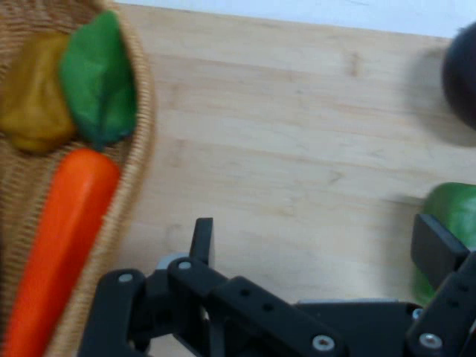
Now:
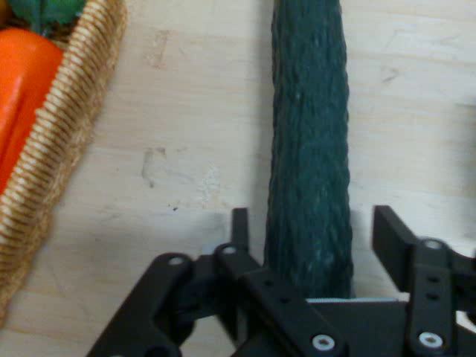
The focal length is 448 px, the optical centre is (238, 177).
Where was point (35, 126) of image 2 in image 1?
[102, 227]
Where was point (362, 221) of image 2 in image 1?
[313, 280]
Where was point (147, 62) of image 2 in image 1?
[169, 163]
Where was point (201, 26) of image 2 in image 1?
[207, 138]
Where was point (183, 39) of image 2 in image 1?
[194, 146]
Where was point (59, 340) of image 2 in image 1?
out of view
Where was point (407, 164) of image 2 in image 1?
[345, 241]
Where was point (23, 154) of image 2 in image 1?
[95, 244]
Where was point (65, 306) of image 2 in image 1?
hidden
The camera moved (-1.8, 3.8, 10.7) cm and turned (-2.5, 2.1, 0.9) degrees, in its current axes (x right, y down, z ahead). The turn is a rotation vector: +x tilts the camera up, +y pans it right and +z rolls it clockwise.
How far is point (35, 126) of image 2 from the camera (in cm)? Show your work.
In image 1: (102, 227)
Lens distortion: small
Corrected for the turn = (102, 227) rotated by (2.5, -2.1, -0.9) degrees = (85, 210)
Shift in y = 210 - 126 = 84 px
Pixels from centre = 210 - 177 = 33 px
Depth = (focal length · move down - pixels from centre · move ahead) / shift = (448 · 3.8 - 33 · 10.7) / 84 = (1702.4 - 353.1) / 84 = 1349.3 / 84 = 16.1 cm
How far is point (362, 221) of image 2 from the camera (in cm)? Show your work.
In image 1: (313, 280)
Lens distortion: small
Corrected for the turn = (313, 280) rotated by (2.5, -2.1, -0.9) degrees = (297, 258)
Shift in x = 297 - 362 = -65 px
Pixels from centre = 297 - 238 = 59 px
Depth = (focal length · move right - pixels from centre · move ahead) / shift = (448 · (-1.8) - 59 · 10.7) / (-65) = (-806.4 - 631.3) / (-65) = -1437.7 / (-65) = 22.1 cm
